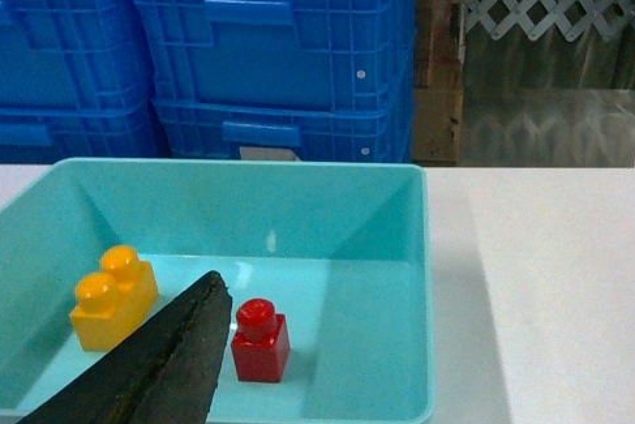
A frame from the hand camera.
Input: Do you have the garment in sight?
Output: no
Input: Find a red block and give the pixel. (Use "null" if it's out of view.)
Output: (260, 342)
Input: Does the end effector need a leftward or rightward shift to align with the blue box @ (363, 264)? (Use "null" if it's out of view.)
Output: left
